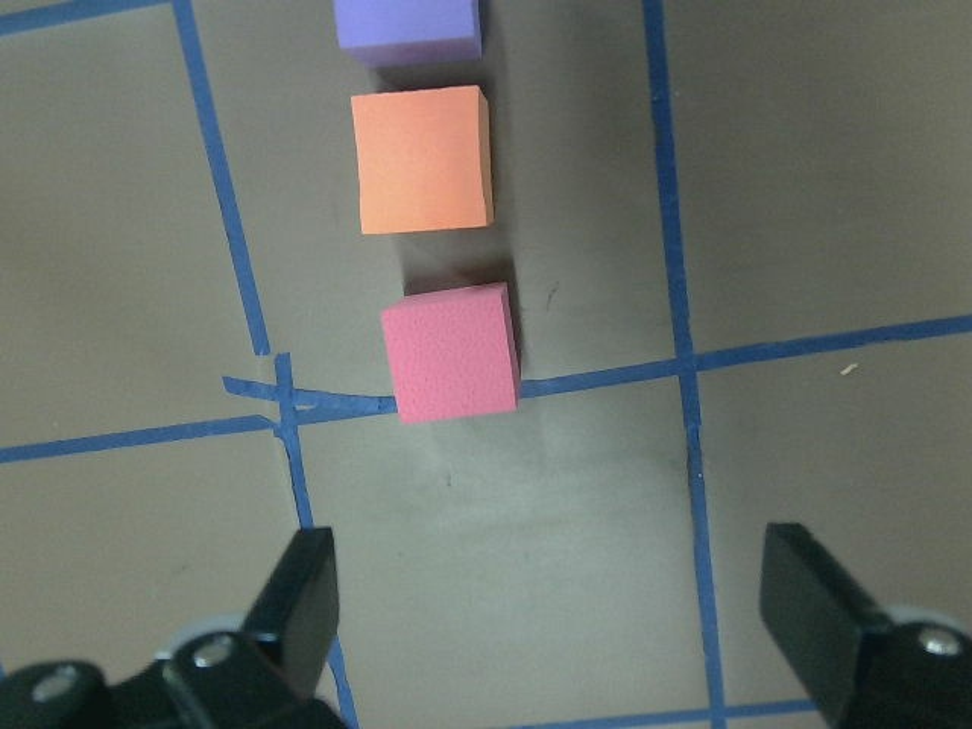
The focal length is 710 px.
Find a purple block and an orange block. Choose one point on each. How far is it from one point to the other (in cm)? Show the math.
Purple block: at (383, 31), depth ≈ 30.9 cm
Orange block: at (422, 140), depth ≈ 32.0 cm
Offset in the image plane ≈ 4.7 cm
Depth offset = 32.0 - 30.9 = 1.1 cm
Straight-line distance = √(offset in the image plane² + depth offset²) = √(4.7² + 1.1²) = 4.8 cm
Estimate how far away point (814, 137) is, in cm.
36.9
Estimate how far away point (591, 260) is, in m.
0.390
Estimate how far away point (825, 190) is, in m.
0.375
